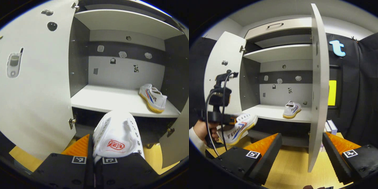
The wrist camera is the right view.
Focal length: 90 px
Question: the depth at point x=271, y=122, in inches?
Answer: Around 30.1 in

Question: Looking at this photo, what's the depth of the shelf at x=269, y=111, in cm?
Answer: Around 56.6 cm

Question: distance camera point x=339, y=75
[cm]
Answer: Around 76.2 cm

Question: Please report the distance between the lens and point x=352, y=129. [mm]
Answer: Around 723 mm

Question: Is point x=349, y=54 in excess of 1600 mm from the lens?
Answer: Nope

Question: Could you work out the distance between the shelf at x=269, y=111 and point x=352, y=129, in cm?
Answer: Around 105.6 cm

